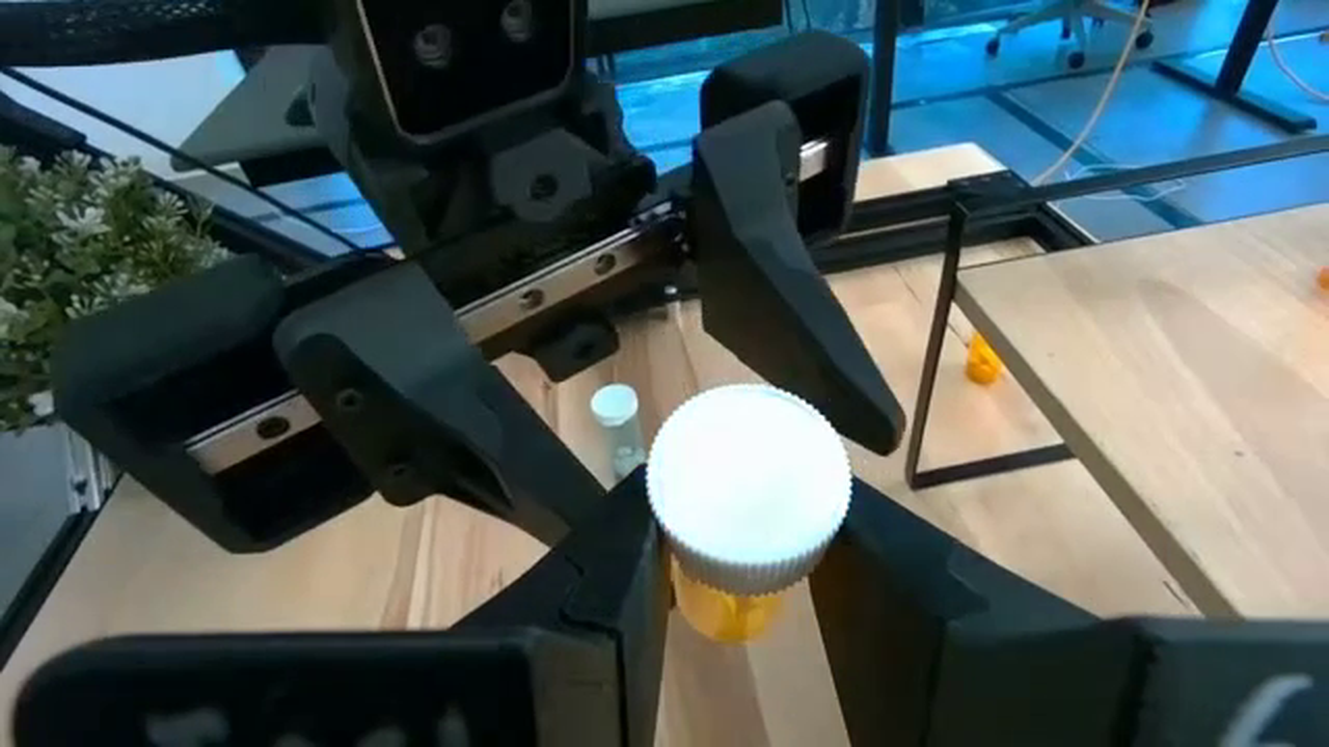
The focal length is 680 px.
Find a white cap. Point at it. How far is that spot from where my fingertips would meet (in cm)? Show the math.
Where the fingertips would meet: at (743, 487), depth ≈ 10.9 cm
White cap: at (750, 478), depth ≈ 8.7 cm
Forward = object depth - fingertip depth = 8.7 - 10.9 = -2.2 cm
Right of the fingertips ≈ -0.1 cm
Down from the fingertips ≈ -0.5 cm
Distance = sqrt(forward^2 + right^2 + down^2) = sqrt((-2.2)^2 + (-0.1)^2 + (-0.5)^2) = 2.3 cm
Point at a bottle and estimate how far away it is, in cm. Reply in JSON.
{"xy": [615, 397], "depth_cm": 39.5}
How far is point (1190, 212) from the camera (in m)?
2.01
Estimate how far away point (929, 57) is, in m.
3.24
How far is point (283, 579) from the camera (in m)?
0.40
